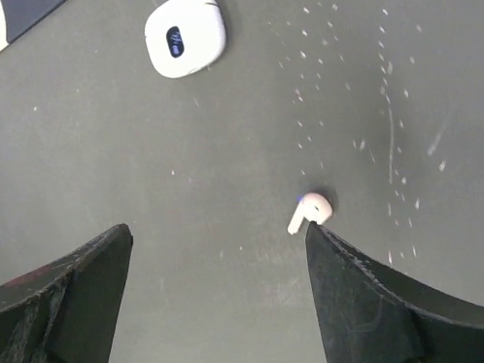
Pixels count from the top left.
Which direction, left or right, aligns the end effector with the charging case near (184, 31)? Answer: left
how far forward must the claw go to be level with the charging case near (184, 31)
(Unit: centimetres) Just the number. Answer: 13.2
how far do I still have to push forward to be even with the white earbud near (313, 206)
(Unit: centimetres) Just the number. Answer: 4.4
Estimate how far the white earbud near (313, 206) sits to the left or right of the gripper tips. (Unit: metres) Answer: 0.051 to the right
